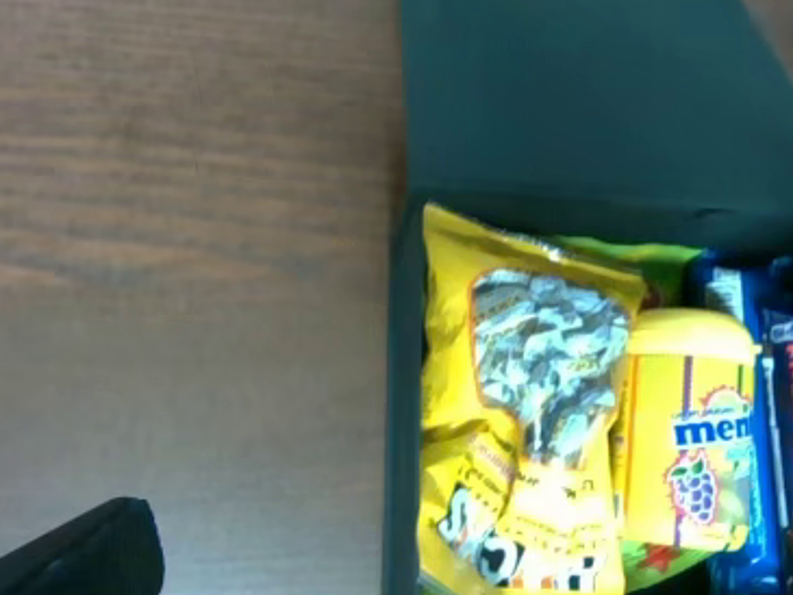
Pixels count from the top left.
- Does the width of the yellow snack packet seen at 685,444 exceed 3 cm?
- Yes.
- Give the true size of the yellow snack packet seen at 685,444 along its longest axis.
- Roughly 9.2 cm.
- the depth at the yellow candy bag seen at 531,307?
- 26.7 cm from the camera.
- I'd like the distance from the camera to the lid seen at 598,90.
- Roughly 31.8 cm.
